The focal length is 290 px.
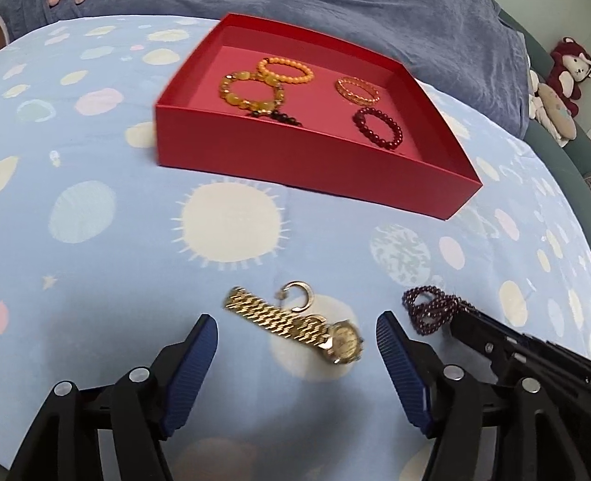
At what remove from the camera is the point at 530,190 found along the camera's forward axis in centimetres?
37.0

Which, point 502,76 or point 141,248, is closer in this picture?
point 141,248

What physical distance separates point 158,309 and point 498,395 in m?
0.147

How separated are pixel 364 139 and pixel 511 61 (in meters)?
1.417

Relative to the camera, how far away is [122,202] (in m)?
0.151

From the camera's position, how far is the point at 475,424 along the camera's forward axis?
50mm

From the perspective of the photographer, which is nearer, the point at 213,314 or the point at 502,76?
the point at 213,314

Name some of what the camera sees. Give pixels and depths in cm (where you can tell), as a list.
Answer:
- blue cloth (60,216): 13.1 cm
- gold watch (294,324): 14.2 cm
- red tray (308,172): 18.4 cm
- small silver ring (300,295)
- purple bead string (427,307)

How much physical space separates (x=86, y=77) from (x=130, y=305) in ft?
0.853

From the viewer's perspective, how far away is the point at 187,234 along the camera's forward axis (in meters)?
0.154

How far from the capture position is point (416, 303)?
172 mm

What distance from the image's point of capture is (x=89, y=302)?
0.381 ft

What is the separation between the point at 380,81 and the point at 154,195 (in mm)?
335

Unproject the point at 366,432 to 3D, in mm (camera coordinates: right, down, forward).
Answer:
(37, 99, 122)

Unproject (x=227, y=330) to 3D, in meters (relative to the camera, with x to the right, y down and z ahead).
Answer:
(-0.033, 0.044, 0.133)

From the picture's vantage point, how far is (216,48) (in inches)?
10.30

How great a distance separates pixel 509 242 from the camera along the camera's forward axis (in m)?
0.254

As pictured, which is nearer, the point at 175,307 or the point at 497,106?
the point at 175,307
